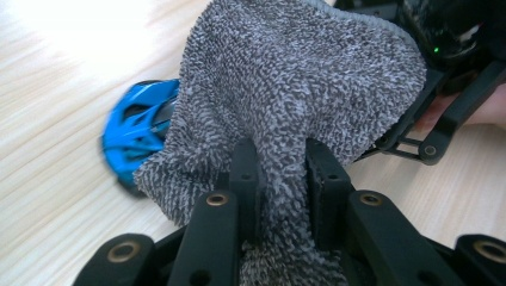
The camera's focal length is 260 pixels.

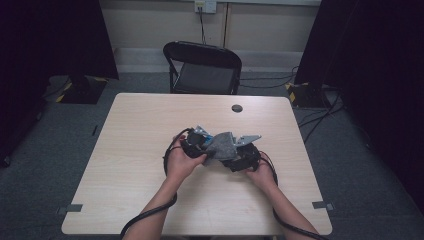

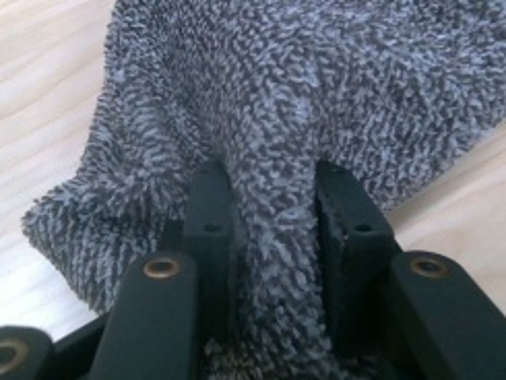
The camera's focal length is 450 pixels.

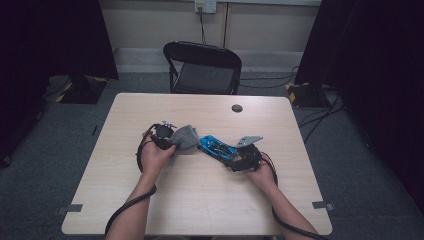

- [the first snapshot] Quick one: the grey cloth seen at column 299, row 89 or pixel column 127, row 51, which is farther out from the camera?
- Pixel column 127, row 51.
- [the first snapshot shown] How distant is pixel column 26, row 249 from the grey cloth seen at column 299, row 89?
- 16.3 cm.
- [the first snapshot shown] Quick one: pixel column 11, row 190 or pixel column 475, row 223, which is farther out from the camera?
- Pixel column 475, row 223.
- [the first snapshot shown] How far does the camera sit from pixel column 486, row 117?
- 16.0 cm.
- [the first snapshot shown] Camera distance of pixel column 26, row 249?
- 13.7 cm.
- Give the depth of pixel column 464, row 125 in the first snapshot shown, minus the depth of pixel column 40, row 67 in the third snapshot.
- 7.7 cm.
